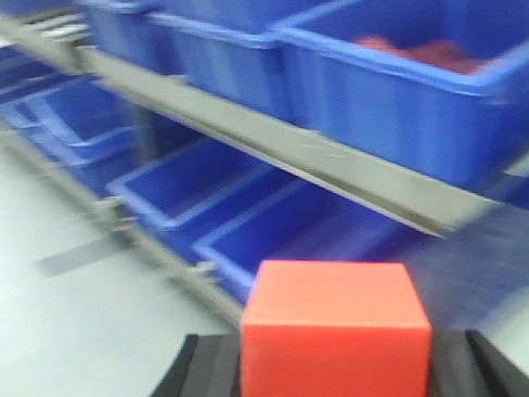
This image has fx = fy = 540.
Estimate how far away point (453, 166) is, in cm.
69.3
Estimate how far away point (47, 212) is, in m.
2.201
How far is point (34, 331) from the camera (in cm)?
157.7
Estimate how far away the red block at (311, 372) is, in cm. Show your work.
Actual size ≈ 3.6 cm
Endpoints: (241, 371), (427, 374)
Apparent size = √((427 − 241)² + (374 − 371)²) = 186 px
Distance from the camera = focal length × actual size / apparent size = 540 × 3.6 / 186 = 10.5 cm
